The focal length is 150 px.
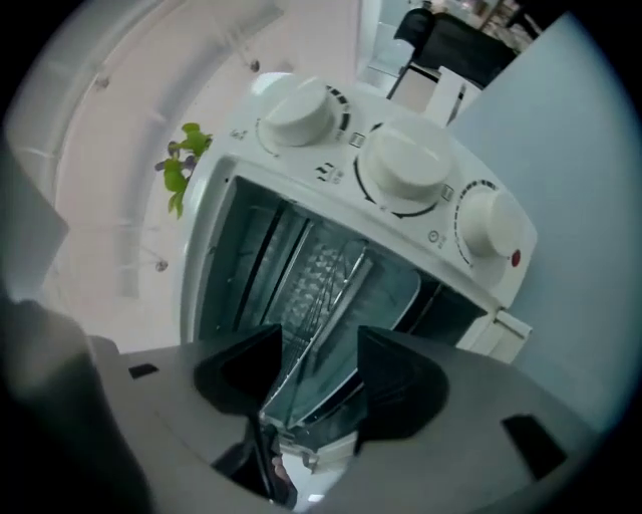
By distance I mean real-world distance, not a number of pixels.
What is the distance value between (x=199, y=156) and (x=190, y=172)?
0.082ft

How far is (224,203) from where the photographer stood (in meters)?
0.089

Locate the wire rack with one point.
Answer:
[336,270]

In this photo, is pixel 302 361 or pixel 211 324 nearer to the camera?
pixel 211 324

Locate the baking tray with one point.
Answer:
(376, 301)

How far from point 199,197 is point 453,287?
17.2 cm

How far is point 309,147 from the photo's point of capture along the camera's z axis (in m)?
0.068

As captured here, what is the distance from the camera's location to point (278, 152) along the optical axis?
0.070 metres

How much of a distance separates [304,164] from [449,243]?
87mm

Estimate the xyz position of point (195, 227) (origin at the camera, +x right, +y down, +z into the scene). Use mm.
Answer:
(-86, -18, 85)

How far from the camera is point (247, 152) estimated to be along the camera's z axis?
7.2 cm

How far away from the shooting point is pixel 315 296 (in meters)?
0.350

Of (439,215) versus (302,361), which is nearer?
(439,215)

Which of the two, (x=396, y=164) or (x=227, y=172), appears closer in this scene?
(x=396, y=164)

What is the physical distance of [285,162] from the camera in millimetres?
71

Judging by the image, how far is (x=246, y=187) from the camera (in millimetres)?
96

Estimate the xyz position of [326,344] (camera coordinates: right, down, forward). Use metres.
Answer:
(0.010, 0.211, 0.324)

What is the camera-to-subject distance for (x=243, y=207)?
0.111m

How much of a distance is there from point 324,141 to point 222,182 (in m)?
0.069
